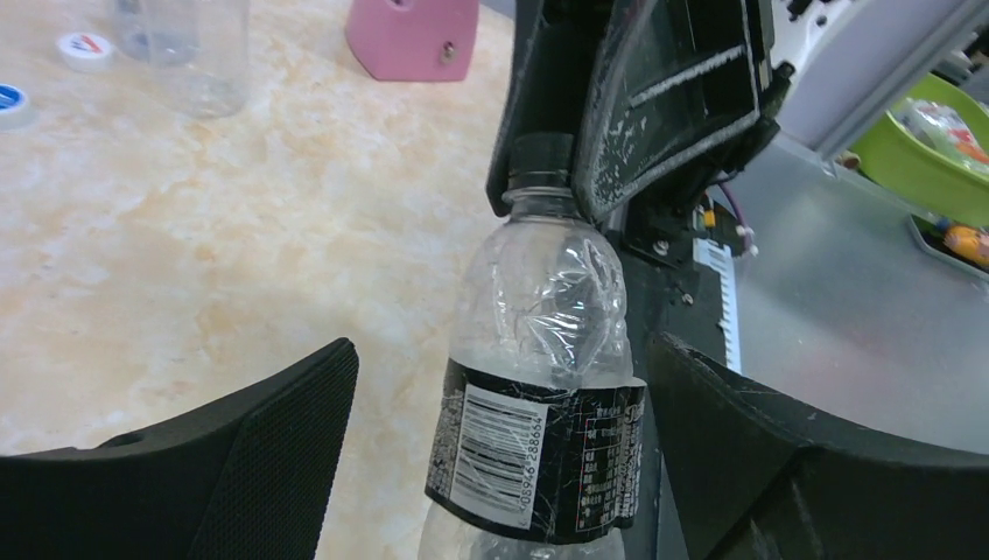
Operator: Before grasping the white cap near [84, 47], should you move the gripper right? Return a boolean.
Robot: False
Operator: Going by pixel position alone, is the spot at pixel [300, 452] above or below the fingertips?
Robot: The spot at pixel [300, 452] appears below the fingertips in the photo.
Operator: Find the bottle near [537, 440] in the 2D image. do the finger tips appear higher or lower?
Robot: The finger tips are higher in the 2D image.
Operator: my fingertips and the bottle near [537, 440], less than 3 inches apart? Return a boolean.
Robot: True
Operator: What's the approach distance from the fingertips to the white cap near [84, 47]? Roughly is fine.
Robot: The white cap near [84, 47]: 11 inches.
